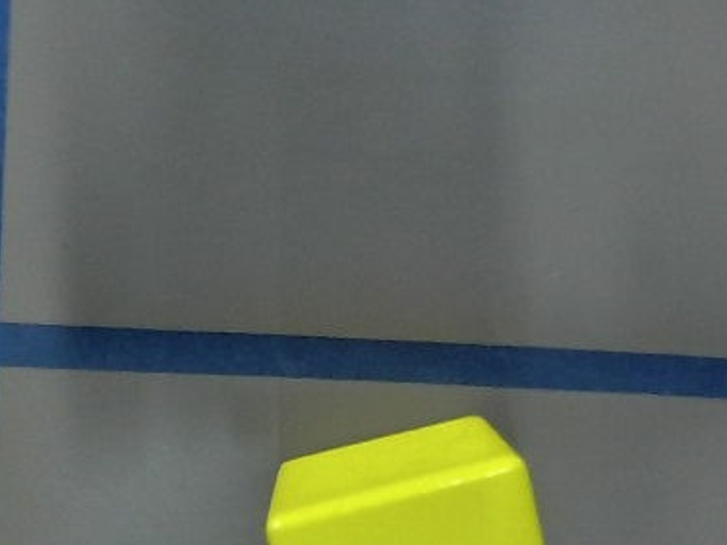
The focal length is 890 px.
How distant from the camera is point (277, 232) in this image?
0.208 metres

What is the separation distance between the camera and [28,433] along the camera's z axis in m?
0.206

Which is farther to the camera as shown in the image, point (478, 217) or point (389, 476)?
point (478, 217)

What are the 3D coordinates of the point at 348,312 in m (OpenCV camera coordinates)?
(-0.003, 0.009, 0.208)

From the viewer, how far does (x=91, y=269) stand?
0.206 m

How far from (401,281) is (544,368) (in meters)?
0.040

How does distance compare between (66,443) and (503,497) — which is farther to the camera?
(66,443)

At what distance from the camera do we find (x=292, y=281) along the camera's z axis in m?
0.208

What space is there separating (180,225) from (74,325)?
0.033 meters

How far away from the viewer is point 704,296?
0.210 metres

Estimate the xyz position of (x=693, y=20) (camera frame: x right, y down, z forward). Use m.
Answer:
(0.079, -0.060, 0.210)

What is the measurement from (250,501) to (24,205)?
8.4 cm

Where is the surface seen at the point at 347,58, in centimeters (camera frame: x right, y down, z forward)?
(-0.4, -4.9, 20.9)

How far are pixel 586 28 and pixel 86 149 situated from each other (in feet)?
0.389

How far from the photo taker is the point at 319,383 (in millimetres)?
207

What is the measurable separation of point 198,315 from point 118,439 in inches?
1.30

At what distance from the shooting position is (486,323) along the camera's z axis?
0.209 meters

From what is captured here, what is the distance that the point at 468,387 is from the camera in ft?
0.682

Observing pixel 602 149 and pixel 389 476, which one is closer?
pixel 389 476

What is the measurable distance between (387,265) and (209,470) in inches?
2.44

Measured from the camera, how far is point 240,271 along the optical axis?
20.7 cm
